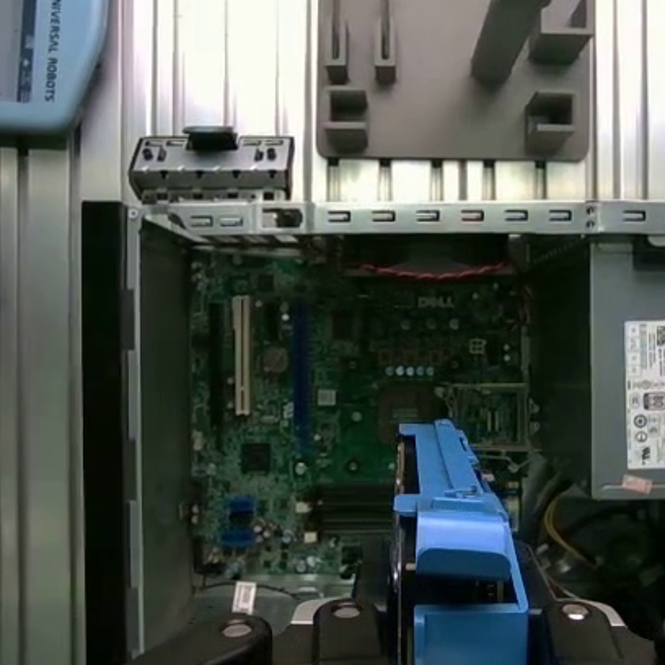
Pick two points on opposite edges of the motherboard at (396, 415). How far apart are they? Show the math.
Physical size ≈ 24.2 cm
Edges: (193, 414), (529, 417)
Size in the image = √((529 − 193)² + (417 − 414)²) = 336 px
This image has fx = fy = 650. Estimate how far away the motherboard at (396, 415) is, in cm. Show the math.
Depth = focal length × physical size / size in the image = 650 × 24.2 / 336 = 46.8 cm
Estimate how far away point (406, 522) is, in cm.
14.3
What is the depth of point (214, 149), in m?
0.364
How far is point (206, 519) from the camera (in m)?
0.468
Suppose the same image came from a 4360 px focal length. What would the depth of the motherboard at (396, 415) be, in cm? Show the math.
Depth = focal length × physical size / size in the image = 4360 × 24.2 / 336 = 314.0 cm
